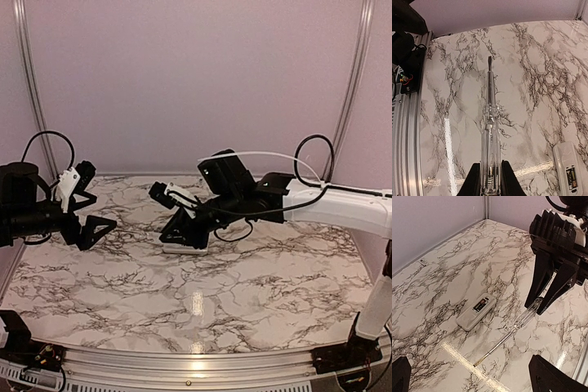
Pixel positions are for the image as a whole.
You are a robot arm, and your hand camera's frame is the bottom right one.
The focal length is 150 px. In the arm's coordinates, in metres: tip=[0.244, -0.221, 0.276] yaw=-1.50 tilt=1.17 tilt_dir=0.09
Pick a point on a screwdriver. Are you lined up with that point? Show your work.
Screwdriver: at (518, 323)
Where the gripper would land if lowered vertically: (476, 391)
Error right in the image ≈ 0.061 m
Error up in the image ≈ 0.068 m
Image right, in the arm's axes = (cos(yaw), sin(yaw)) = (cos(-1.50), sin(-1.50)) = (0.071, -0.997)
Image up, in the arm's axes = (-sin(yaw), cos(yaw)) = (0.997, 0.071)
Move = error right × image right + error up × image up = 0.061 × (0.071, -0.997) + 0.068 × (0.997, 0.071) = (0.072, -0.056) m
Goal = tip + move = (0.244, -0.221) + (0.072, -0.056) = (0.316, -0.277) m
Length of the move = √(0.072² + (-0.056)²) = 0.091 m
Lined up (within 0.02 m)? 0.091 ≥ 0.02, so no
